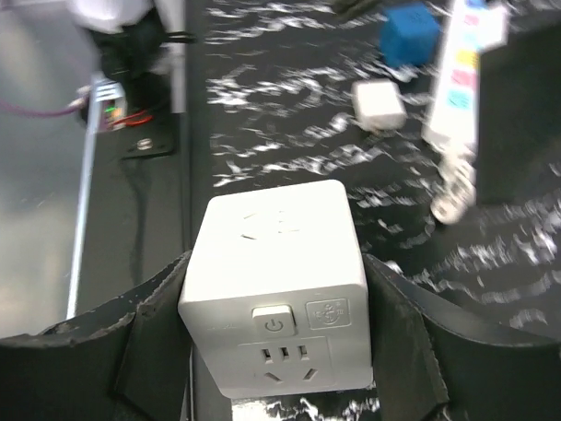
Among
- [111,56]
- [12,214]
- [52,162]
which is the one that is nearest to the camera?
[111,56]

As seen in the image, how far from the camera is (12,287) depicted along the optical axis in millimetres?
407

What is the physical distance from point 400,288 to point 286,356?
0.045m

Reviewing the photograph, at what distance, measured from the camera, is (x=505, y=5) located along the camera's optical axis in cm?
60.8

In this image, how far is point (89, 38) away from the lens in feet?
1.317

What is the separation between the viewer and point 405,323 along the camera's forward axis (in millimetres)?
91

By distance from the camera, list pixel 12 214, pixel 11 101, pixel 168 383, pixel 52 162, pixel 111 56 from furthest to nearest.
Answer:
pixel 11 101, pixel 52 162, pixel 12 214, pixel 111 56, pixel 168 383

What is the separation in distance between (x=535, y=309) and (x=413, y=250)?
0.470ft

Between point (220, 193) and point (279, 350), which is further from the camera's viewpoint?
point (220, 193)

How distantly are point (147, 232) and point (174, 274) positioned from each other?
33.9 centimetres

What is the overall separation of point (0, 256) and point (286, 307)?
45.9 cm

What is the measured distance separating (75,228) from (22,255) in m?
0.064

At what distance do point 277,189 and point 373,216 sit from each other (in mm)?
316

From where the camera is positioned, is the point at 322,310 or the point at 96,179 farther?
the point at 96,179

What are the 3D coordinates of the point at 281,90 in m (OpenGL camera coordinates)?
(0.001, 0.176, -0.531)

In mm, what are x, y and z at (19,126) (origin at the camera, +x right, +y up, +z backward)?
(-367, 118, -507)

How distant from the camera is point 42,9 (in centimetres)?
61.7

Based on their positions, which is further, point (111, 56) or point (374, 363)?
point (111, 56)

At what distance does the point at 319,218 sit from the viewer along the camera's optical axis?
12.7 cm

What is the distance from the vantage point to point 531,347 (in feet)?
0.146

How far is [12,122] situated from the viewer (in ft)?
1.678

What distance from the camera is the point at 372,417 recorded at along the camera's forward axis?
0.346 metres

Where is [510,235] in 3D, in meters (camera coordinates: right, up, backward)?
(0.277, -0.030, -0.426)
